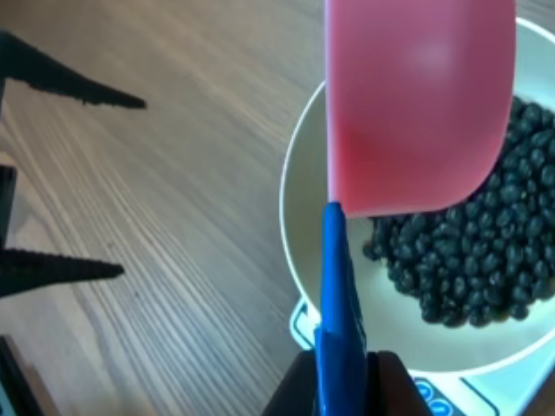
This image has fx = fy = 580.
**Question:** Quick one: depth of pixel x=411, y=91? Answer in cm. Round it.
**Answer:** The depth is 11 cm.

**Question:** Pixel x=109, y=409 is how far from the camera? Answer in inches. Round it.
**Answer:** It's 21 in away.

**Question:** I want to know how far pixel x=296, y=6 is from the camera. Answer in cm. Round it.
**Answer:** Estimated at 46 cm.

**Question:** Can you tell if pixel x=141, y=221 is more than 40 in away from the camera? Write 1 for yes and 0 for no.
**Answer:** 0

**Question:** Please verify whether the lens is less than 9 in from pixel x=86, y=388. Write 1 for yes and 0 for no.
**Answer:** 0

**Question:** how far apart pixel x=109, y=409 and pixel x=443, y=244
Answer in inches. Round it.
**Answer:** I'd say 15 in.

